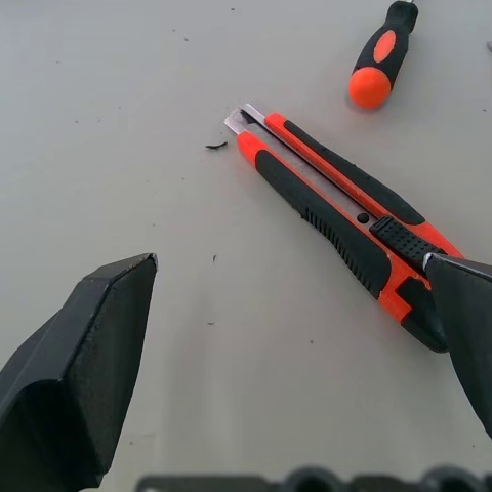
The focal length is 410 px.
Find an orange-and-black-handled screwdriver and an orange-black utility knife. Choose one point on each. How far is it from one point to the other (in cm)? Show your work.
Orange-and-black-handled screwdriver: pixel (380, 58), depth ≈ 20.6 cm
Orange-black utility knife: pixel (380, 236), depth ≈ 15.9 cm
Gap across the image ≈ 9.3 cm
Depth gap = 20.6 − 15.9 = 4.7 cm
Straight-line distance = √(gap across the image² + depth gap²) = √(9.3² + 4.7²) = 10.4 cm
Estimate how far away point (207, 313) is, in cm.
16.3
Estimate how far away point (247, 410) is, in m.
0.146
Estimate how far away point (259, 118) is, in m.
0.210
